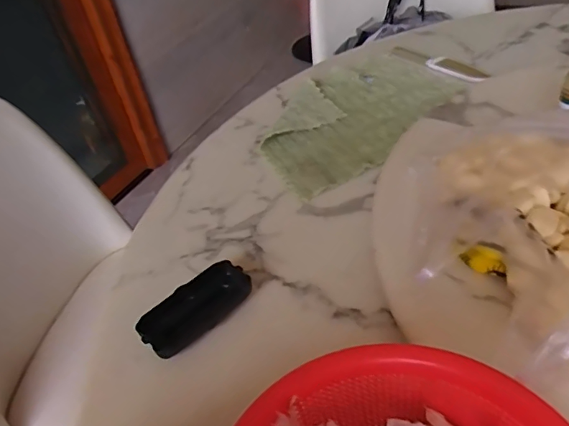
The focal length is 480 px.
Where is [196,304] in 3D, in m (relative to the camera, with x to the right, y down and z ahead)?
(-0.088, 0.092, 0.482)

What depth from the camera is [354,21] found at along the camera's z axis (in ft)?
3.725

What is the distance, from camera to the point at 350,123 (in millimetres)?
690

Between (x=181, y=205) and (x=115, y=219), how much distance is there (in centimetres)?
57.8

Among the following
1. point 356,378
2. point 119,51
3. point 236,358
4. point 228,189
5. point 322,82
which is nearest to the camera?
point 356,378

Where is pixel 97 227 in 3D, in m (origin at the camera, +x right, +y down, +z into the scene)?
(-0.422, 0.033, 1.083)

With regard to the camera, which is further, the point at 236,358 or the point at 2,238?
the point at 2,238

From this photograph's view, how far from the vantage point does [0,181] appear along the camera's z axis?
855 mm

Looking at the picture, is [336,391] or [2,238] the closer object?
[336,391]

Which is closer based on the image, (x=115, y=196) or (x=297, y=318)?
(x=297, y=318)

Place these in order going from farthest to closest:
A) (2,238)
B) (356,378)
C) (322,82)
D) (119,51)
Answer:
(119,51) → (2,238) → (322,82) → (356,378)

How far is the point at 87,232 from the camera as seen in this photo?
1078 mm

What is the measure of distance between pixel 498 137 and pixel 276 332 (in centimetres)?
29.8

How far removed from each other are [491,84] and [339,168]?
0.264 meters

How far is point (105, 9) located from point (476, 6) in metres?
1.221

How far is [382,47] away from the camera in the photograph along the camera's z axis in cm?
88.1

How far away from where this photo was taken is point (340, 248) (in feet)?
1.691

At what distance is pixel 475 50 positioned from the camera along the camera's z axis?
0.832 metres

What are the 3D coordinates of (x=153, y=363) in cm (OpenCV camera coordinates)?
(-11.8, 13.6, 43.3)

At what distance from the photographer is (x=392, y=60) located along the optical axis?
0.822 m

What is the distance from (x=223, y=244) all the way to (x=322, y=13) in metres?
0.754

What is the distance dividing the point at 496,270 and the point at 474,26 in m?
0.654

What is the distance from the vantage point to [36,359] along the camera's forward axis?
0.817 meters
